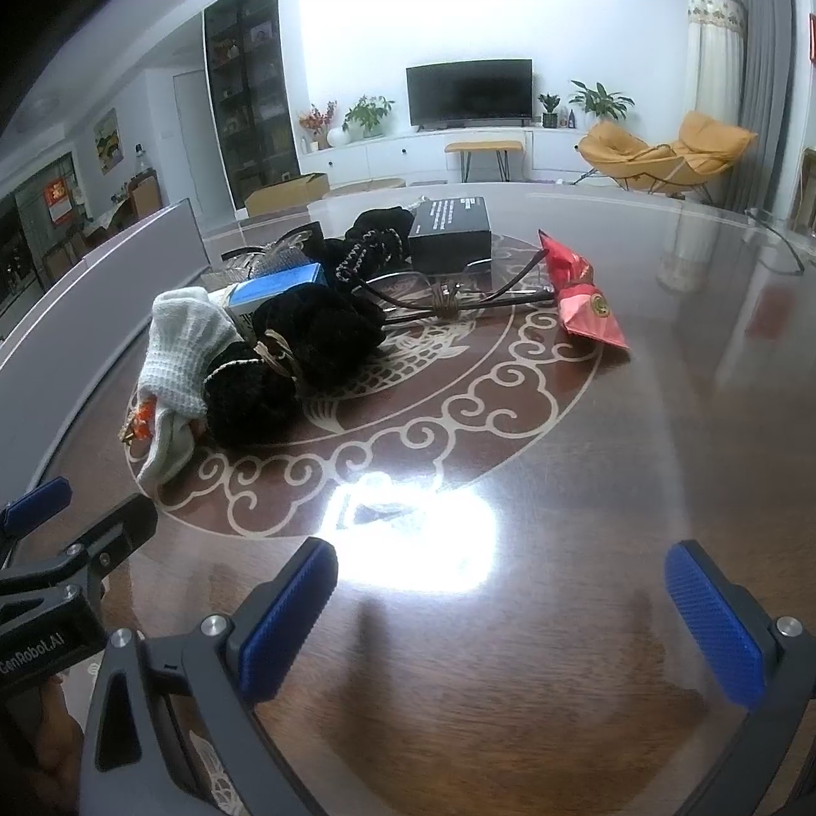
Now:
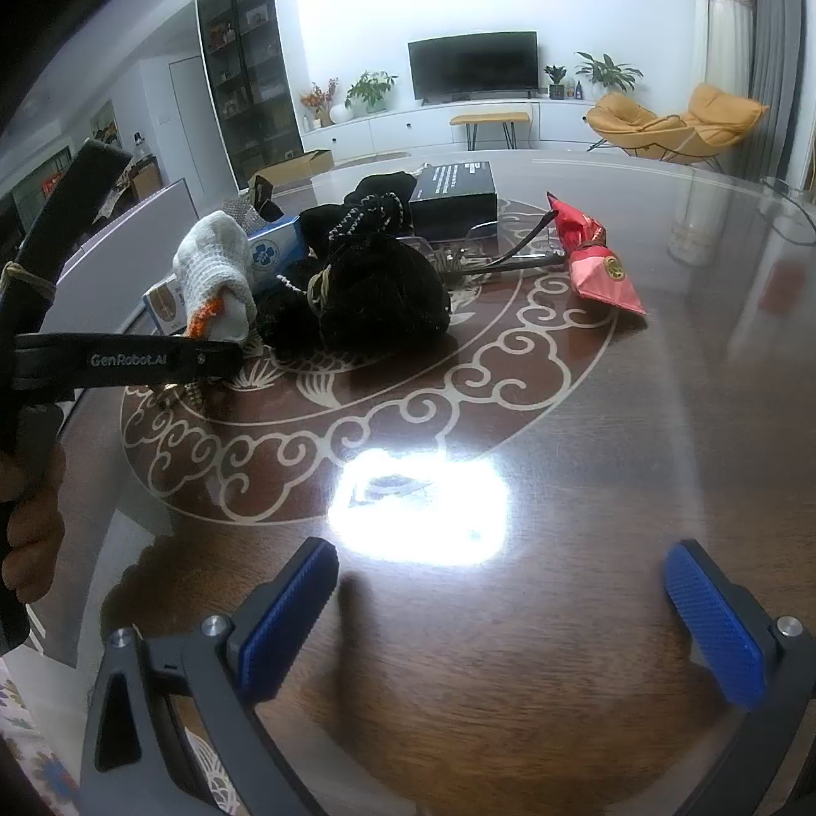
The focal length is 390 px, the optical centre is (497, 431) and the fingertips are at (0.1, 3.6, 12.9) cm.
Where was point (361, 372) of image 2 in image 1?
[364, 399]
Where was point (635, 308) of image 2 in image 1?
[619, 343]
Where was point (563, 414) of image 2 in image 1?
[551, 442]
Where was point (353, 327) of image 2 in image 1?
[354, 358]
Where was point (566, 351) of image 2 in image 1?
[554, 383]
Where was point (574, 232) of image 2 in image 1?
[563, 270]
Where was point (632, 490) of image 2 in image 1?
[613, 513]
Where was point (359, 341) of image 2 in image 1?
[361, 371]
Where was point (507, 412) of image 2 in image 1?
[499, 440]
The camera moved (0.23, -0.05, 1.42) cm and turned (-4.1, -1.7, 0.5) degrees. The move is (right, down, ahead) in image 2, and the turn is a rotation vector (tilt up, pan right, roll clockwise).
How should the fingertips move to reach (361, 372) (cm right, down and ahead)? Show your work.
In image 1: (364, 399)
Lens distortion: too large to triangulate
Depth by eye ≈ 17.3 cm
Right of the camera ≈ -6.4 cm
Down from the camera ≈ -2.8 cm
Offset = (right, down, depth) - fingertips = (-6.4, -2.8, 17.3) - (0.1, 3.6, 12.9) = (-6.5, -6.4, 4.4) cm
Between the fingers? no
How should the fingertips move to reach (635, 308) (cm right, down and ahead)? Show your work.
In image 1: (619, 343)
Lens distortion: small
Without the rotation = (619, 343) rotated by (4.1, 1.7, -0.5) degrees = (633, 311)
Disparity in y = 311 - 308 = 3 px, too small to triangulate
Depth by eye ≈ 18.1 cm
Right of the camera ≈ 6.9 cm
Down from the camera ≈ -6.2 cm
Offset = (right, down, depth) - fingertips = (6.9, -6.2, 18.1) - (0.1, 3.6, 12.9) = (6.8, -9.8, 5.2) cm
Between the fingers? no
